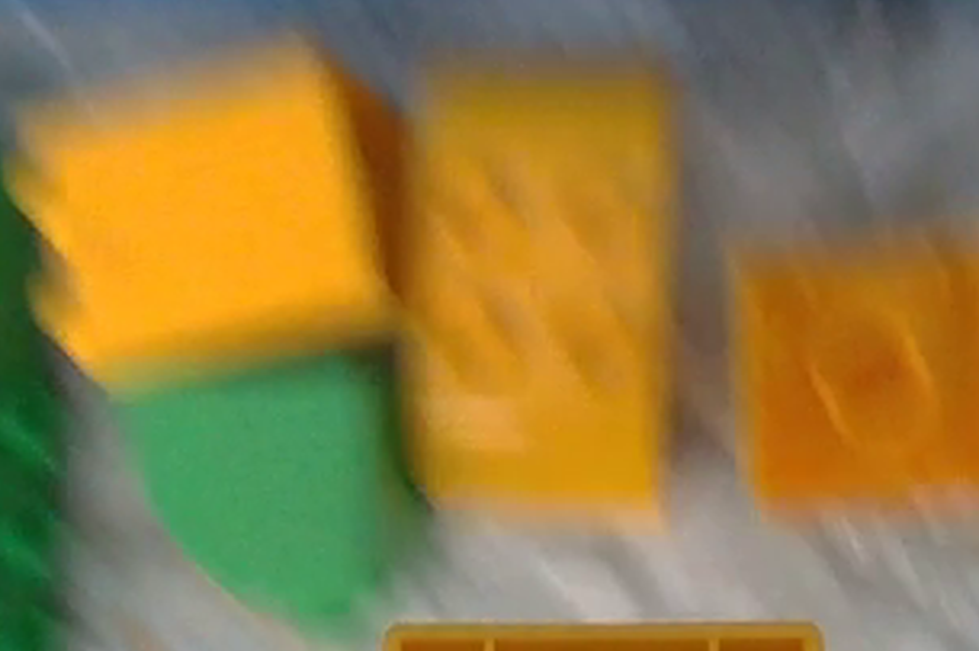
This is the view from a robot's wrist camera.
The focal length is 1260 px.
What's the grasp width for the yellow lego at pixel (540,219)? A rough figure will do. roughly 3 centimetres
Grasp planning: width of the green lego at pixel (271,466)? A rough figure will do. roughly 3 centimetres
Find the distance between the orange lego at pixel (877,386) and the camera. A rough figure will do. roughly 15 centimetres
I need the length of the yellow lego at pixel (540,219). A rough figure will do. roughly 6 centimetres
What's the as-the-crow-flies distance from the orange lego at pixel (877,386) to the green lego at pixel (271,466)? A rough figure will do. roughly 7 centimetres
